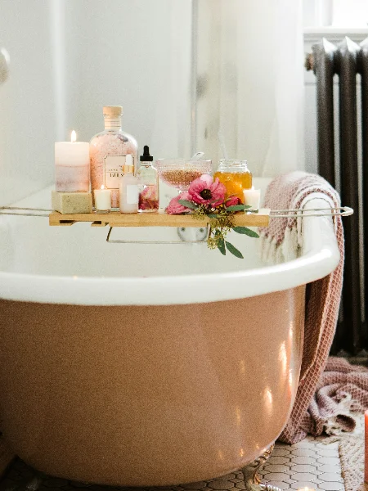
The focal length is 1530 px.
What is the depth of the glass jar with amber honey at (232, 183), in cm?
332.2
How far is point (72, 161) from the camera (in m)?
3.268
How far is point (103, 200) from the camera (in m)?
3.270
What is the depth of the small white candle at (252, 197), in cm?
328.7
